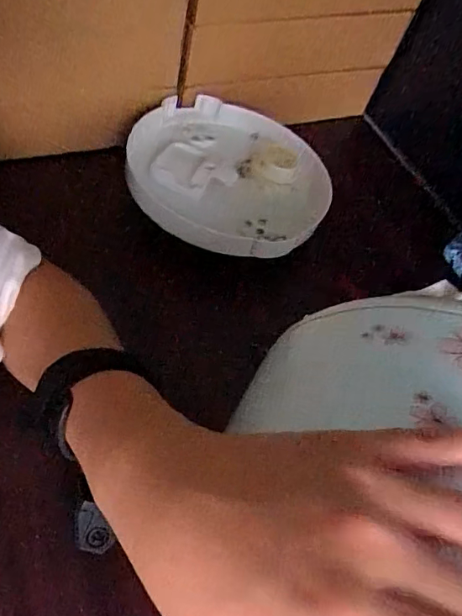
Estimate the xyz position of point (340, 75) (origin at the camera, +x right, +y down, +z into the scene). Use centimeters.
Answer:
(12.0, -27.1, 63.9)

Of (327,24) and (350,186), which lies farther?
(350,186)

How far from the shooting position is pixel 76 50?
0.458 metres

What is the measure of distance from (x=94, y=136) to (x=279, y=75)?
0.224 metres

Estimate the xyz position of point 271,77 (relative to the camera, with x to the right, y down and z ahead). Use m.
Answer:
(0.038, -0.258, 0.600)

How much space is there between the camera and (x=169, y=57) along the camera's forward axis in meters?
0.515

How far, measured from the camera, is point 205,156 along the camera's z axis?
516 millimetres

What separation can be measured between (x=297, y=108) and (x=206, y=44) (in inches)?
6.41

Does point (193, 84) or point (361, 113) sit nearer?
point (193, 84)

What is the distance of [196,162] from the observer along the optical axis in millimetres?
503

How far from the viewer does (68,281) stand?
0.334 m

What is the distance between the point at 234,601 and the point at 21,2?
1.489 feet

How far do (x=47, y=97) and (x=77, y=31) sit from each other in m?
0.071

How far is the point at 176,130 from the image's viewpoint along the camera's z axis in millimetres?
535

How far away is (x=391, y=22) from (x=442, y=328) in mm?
502

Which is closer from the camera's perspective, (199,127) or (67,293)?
(67,293)

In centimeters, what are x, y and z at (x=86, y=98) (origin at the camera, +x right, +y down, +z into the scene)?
(-15.1, -20.9, 50.0)

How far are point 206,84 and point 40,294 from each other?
35.0 centimetres

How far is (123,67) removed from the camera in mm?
497

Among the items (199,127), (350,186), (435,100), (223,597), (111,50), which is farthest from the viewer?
(350,186)

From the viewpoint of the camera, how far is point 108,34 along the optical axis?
0.464 m

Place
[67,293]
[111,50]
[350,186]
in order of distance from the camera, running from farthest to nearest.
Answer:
[350,186] → [111,50] → [67,293]

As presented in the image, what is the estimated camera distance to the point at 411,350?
23.3 cm
